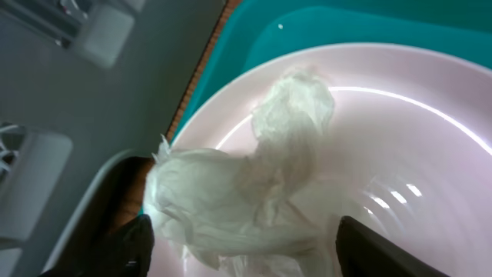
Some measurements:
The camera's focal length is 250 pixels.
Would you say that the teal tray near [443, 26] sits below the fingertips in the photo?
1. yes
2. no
2

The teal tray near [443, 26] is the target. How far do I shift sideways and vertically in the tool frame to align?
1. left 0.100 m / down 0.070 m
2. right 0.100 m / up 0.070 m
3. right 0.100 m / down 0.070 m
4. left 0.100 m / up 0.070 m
2

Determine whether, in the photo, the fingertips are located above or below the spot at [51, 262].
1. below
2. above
2

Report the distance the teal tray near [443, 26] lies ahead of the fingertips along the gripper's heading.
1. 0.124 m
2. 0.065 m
2

